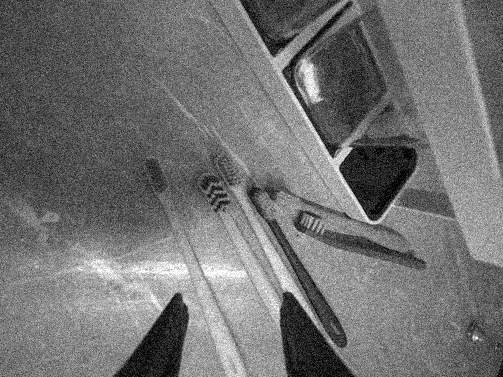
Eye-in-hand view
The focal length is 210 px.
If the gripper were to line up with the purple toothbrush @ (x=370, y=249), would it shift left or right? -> Right.
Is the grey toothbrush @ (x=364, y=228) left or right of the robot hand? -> Right.
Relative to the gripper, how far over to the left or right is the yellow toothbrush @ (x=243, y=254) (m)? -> 0.006 metres to the right.
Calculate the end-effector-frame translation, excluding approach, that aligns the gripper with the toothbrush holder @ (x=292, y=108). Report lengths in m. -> 0.038 metres to the right; 0.067 metres up.
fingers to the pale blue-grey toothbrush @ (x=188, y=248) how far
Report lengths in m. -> 0.058 metres.
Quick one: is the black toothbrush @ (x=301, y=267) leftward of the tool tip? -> Nope.
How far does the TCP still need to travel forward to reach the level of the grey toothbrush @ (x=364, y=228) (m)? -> 0.096 metres.
